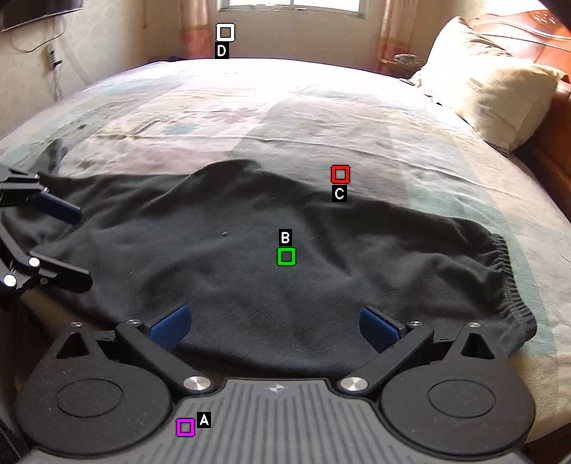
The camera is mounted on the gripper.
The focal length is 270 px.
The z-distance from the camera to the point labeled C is 0.323 m.
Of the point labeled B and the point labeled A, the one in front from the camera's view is the point labeled A.
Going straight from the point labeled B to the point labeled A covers 0.181 m.
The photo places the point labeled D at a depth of 1.968 m.
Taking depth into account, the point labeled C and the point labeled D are 2.667 m apart.
